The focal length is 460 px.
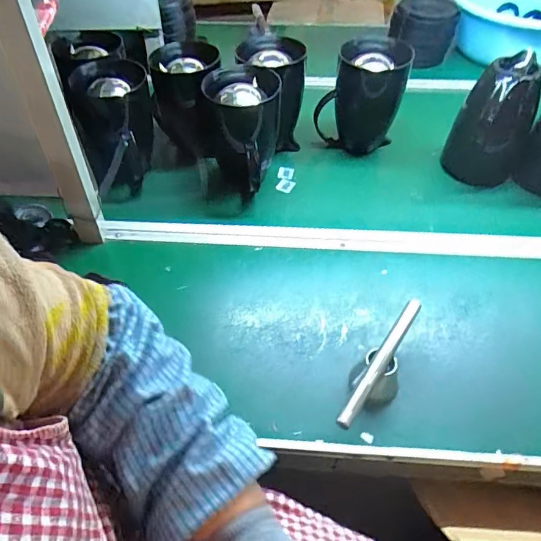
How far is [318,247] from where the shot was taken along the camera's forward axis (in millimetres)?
773

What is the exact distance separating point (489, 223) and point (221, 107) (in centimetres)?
52.4

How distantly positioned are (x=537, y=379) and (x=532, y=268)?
201 mm

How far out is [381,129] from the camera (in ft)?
3.094

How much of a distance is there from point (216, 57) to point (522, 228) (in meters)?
0.631

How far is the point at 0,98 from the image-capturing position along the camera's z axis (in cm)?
60.7

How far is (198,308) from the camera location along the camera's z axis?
680 millimetres

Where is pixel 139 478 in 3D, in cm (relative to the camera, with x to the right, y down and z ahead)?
(-9.5, 15.0, 32.4)

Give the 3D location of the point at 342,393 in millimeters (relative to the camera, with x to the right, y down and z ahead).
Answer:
(92, 159, 597)

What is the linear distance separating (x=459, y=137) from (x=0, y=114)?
2.496 feet

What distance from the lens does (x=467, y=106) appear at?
865mm

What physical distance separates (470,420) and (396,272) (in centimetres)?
24.0

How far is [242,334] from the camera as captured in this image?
0.649m

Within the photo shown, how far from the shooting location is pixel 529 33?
118.5cm

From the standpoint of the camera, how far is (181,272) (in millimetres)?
723

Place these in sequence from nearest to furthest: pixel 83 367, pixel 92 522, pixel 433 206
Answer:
pixel 92 522 < pixel 83 367 < pixel 433 206

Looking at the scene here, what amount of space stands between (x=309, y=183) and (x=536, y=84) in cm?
40.4

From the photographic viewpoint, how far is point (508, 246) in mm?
785

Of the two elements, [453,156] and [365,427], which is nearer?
[365,427]

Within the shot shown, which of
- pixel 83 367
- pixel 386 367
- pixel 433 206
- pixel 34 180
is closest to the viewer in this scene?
pixel 83 367

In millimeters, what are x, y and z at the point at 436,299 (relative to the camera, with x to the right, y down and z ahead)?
(250, 45, 708)

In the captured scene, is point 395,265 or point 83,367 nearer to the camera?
point 83,367

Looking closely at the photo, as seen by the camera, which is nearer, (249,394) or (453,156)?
(249,394)
